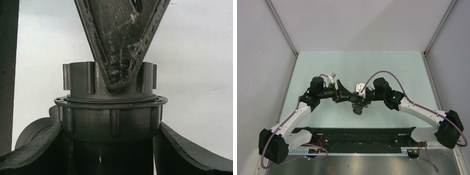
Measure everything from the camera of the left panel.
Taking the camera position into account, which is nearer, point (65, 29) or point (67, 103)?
point (67, 103)

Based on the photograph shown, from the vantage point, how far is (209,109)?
1.282 feet

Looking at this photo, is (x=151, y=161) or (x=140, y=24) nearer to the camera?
(x=140, y=24)

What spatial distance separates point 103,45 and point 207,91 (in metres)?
0.359

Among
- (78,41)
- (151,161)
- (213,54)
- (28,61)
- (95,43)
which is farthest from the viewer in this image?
(213,54)

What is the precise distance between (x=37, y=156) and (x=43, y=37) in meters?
0.321

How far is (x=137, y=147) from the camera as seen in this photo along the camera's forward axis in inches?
4.37

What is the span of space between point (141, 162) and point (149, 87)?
0.141ft

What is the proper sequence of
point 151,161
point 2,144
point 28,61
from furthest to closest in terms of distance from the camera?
point 28,61, point 2,144, point 151,161

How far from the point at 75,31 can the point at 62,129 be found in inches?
11.62

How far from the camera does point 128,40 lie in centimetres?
9.8

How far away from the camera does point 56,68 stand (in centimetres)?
35.0

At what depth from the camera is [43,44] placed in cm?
35.9

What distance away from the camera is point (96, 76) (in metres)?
0.107

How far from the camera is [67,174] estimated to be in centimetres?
12.9

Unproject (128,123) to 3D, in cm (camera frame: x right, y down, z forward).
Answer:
(0.6, 1.9, 10.6)

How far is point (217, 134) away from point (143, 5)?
1.174 ft

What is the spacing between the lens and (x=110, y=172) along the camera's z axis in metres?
0.107

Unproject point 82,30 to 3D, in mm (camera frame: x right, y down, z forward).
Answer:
(-65, -107, 385)

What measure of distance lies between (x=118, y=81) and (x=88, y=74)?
0.017 m

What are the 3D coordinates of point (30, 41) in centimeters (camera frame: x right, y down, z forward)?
(-15.1, -8.0, 35.5)

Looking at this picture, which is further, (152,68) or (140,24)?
(152,68)

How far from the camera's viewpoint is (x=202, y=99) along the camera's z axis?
0.395 m
